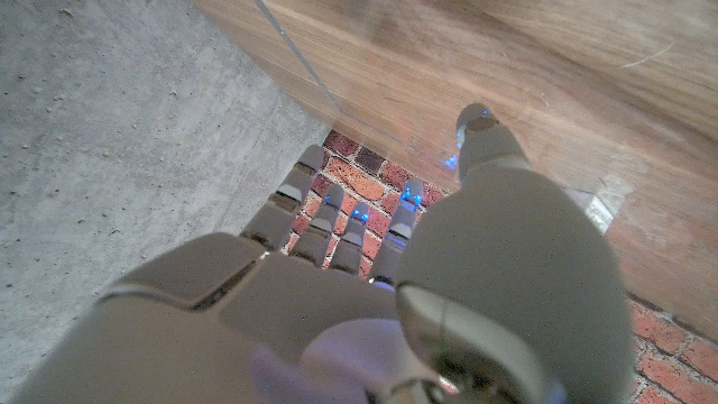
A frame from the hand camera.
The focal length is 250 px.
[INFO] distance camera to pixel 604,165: 199 mm
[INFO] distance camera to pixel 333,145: 794 mm
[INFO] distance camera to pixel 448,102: 243 mm
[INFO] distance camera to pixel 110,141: 399 mm
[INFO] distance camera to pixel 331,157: 792 mm
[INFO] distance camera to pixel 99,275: 478 mm
